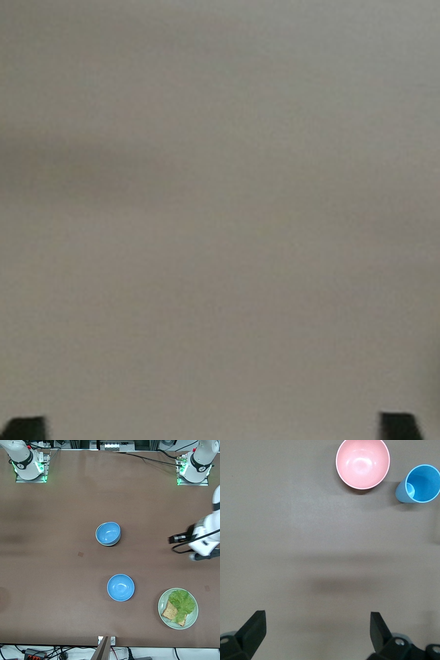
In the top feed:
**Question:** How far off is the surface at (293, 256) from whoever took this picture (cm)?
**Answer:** Roughly 44.6 centimetres.

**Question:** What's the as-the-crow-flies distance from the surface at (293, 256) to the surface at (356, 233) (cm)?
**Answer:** Roughly 3.9 centimetres.

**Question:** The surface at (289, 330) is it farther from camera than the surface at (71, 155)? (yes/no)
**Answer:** Yes.

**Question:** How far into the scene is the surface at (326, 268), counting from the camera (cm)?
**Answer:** Roughly 45.3 centimetres.

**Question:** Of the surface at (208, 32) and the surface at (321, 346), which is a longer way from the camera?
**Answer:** The surface at (321, 346).

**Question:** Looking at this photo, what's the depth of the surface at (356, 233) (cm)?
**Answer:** Roughly 44.6 centimetres.

